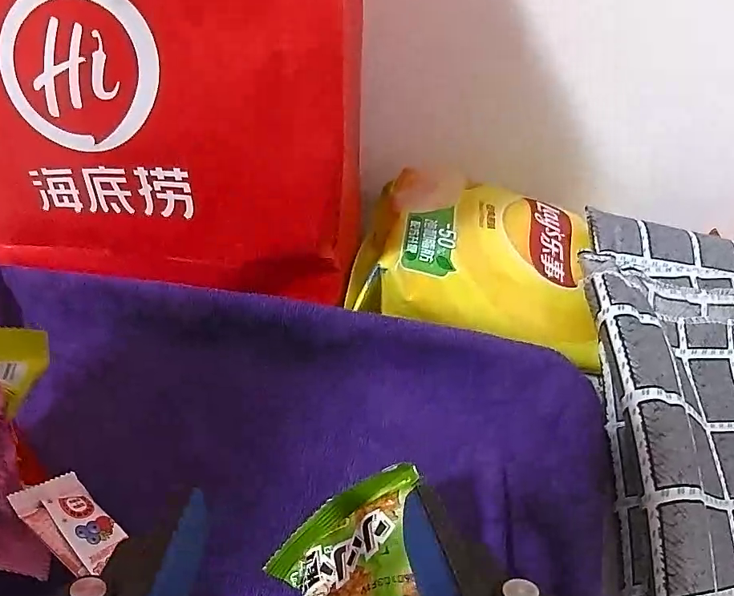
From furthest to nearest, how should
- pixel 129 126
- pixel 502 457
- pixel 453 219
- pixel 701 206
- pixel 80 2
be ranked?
pixel 701 206 > pixel 453 219 > pixel 502 457 > pixel 129 126 > pixel 80 2

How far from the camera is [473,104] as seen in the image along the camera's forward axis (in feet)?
0.95

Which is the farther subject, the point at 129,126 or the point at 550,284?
the point at 550,284

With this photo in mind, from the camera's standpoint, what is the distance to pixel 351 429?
0.22 metres

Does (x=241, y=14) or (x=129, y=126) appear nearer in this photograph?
(x=241, y=14)

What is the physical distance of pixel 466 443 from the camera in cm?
21.8

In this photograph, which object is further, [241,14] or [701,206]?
[701,206]

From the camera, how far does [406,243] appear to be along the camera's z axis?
25.1 centimetres

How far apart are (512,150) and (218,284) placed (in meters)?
0.21

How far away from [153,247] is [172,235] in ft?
0.05

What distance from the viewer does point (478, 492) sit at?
0.663 feet

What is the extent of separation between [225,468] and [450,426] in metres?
0.10

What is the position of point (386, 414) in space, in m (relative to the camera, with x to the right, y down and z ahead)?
(0.009, 0.054, 0.226)

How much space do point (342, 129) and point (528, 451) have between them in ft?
0.50

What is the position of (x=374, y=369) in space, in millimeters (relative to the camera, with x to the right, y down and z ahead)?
(4, 34, 234)

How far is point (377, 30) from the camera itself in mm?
264

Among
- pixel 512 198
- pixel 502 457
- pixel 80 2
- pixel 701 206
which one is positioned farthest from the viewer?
pixel 701 206

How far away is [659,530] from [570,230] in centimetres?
18.1

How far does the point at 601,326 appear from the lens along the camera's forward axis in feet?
0.69

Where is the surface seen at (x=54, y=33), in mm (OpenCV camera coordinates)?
(-118, -114, 149)

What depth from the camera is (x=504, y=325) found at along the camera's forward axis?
0.24m

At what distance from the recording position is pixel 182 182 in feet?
0.65

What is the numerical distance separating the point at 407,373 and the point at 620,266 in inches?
5.12
